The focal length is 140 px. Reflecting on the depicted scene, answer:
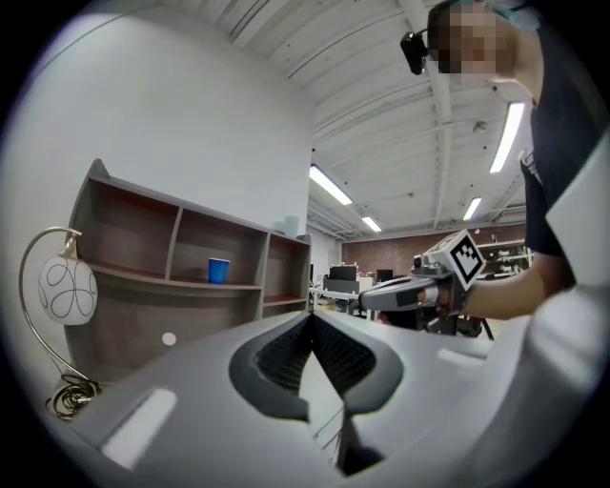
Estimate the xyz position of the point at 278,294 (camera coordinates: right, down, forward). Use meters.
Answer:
(-0.148, 0.258, 0.703)

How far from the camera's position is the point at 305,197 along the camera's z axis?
944mm

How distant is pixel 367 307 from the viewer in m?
0.179

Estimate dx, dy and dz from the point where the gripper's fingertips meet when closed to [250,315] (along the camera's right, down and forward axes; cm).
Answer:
(-23.9, 23.7, 40.7)

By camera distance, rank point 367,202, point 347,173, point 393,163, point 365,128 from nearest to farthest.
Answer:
point 365,128 → point 393,163 → point 347,173 → point 367,202

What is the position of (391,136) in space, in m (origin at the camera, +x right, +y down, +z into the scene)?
(1.129, -1.451, 1.515)

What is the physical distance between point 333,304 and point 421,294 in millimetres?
3654

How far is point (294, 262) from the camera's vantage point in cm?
77.2

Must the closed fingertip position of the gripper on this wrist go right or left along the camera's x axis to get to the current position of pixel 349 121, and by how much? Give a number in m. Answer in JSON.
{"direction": "right", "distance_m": 0.504}

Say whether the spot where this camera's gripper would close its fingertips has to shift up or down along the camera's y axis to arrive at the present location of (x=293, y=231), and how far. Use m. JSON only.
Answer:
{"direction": "up", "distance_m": 0.116}

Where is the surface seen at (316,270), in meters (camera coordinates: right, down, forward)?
(0.303, 0.881, 4.694)

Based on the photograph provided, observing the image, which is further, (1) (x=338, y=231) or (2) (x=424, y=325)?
(1) (x=338, y=231)

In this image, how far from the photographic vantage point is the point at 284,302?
0.566 metres

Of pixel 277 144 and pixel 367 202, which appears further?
pixel 367 202

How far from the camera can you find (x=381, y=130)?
145.1 cm

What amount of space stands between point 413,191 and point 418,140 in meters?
1.376

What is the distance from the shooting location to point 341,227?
4603mm

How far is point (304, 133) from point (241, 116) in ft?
1.866

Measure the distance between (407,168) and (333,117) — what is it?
155.6cm

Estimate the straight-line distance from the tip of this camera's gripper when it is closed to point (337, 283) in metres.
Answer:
2.736

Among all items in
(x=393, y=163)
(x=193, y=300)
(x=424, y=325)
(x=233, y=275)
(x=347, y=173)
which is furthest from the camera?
(x=347, y=173)

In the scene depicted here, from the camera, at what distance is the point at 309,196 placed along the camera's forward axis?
3.242m

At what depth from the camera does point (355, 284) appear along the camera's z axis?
246.7 centimetres

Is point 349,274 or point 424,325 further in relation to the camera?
point 349,274

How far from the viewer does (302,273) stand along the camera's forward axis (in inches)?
28.50

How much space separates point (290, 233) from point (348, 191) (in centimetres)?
265.8

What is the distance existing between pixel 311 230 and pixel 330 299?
2.256 meters
